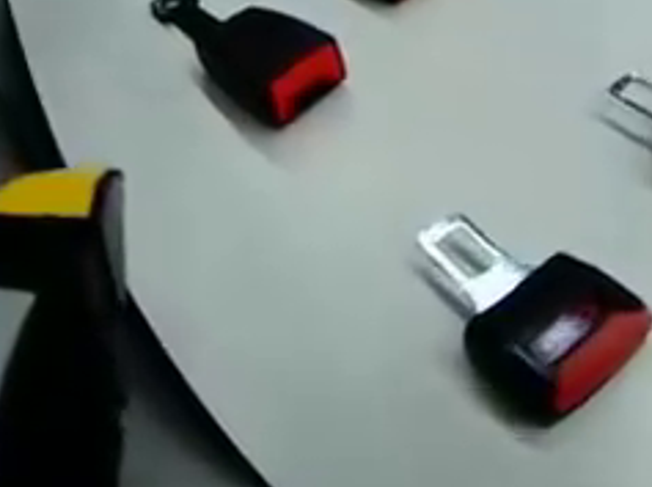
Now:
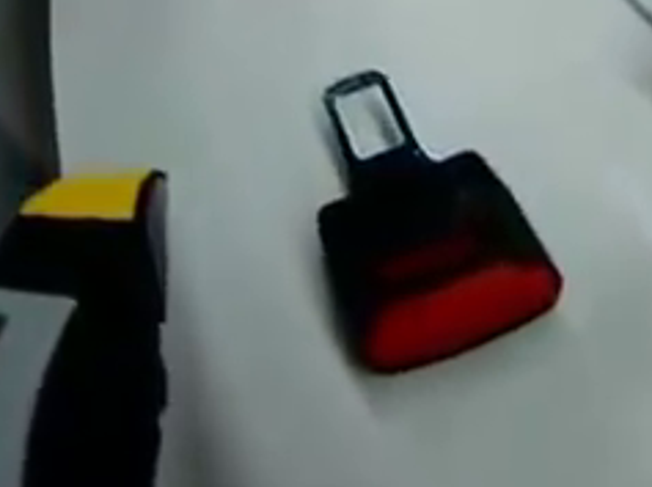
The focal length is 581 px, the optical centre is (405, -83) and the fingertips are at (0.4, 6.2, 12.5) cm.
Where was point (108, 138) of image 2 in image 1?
[218, 321]
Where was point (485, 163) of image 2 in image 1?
[574, 258]
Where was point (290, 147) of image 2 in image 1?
[397, 291]
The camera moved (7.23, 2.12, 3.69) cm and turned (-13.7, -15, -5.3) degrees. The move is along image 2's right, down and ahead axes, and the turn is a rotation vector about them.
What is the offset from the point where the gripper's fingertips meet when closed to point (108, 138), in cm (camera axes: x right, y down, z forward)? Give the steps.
In image 1: (218, 321)
Lens distortion: noticeable, but triangulation still works here
With the camera's turn undone = (218, 321) rotated by (13.7, 15, 5.3) degrees = (364, 118)
Parallax in x = 364 - 108 = 256 px
Pixels from centre = 364 - 405 = -41 px
Depth = (focal length * move right - pixels from centre * move ahead) / parallax = (581 * 7.23 - (-41) * 3.69) / 256 = (4200.63 - (-151.29)) / 256 = 4351.92 / 256 = 17.0 cm
Right of the camera ≈ -10.2 cm
Down from the camera ≈ 7.6 cm
Offset = (right, down, depth) - fingertips = (-10.2, 7.6, 17.0) - (0.4, 6.2, 12.5) = (-10.6, 1.4, 4.5) cm
Is that point where the fingertips would close? no
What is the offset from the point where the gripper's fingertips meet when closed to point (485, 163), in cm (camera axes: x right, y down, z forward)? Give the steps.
In image 1: (574, 258)
Lens distortion: too large to triangulate
Depth by eye ≈ 13.3 cm
Right of the camera ≈ 2.0 cm
Down from the camera ≈ 6.1 cm
Offset = (right, down, depth) - fingertips = (2.0, 6.1, 13.3) - (0.4, 6.2, 12.5) = (1.6, -0.1, 0.8) cm
Is that point where the fingertips would close? maybe
